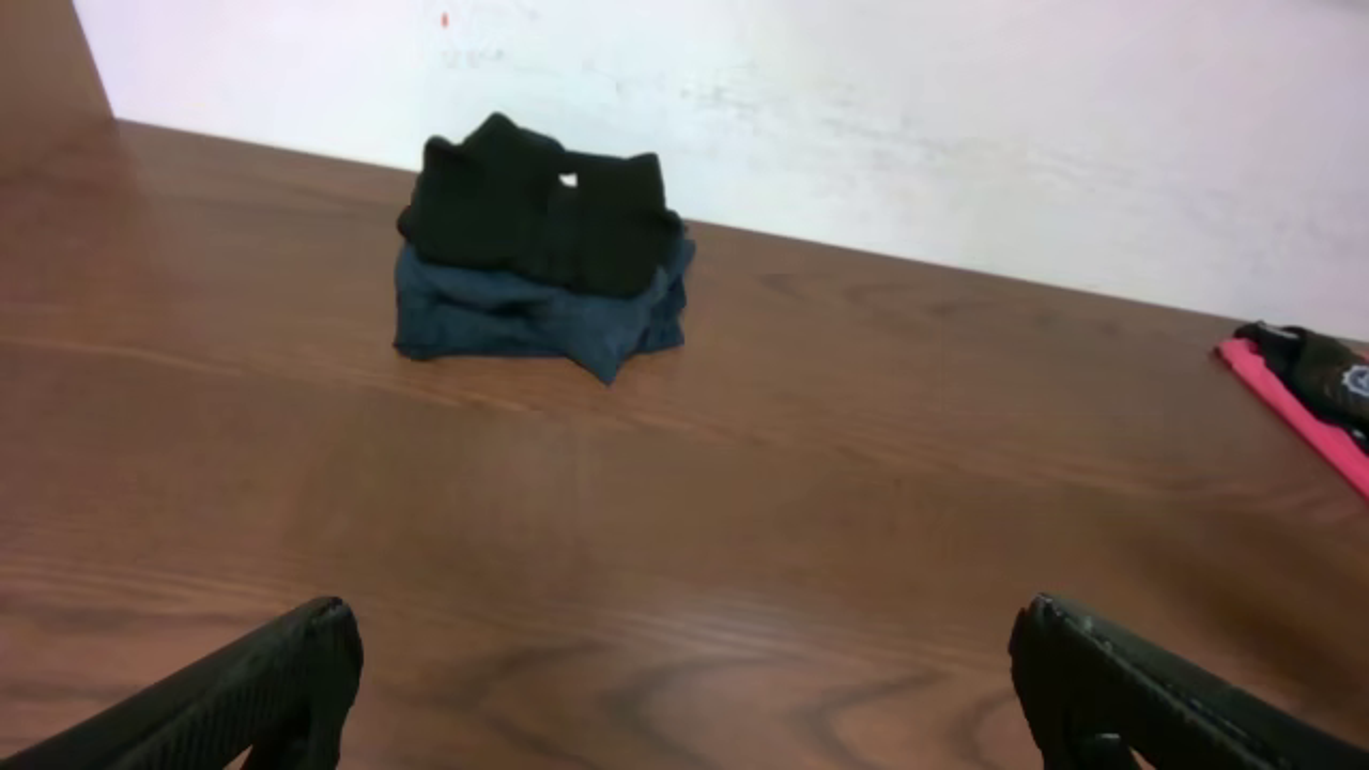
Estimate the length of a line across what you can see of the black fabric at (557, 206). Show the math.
True size ~ 22.3 cm
Edges: (418, 178), (682, 232)
Size in the image = sqrt((682 - 418)**2 + (232 - 178)**2) = 269 px
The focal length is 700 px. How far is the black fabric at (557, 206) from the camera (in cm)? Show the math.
Distance from the camera = focal length * true size / size in the image = 700 * 22.3 / 269 = 58.0 cm
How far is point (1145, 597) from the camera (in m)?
0.530
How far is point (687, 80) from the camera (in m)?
0.705
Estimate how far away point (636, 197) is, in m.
0.610
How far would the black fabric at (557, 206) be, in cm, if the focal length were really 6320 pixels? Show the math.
Distance from the camera = focal length * true size / size in the image = 6320 * 22.3 / 269 = 523.9 cm
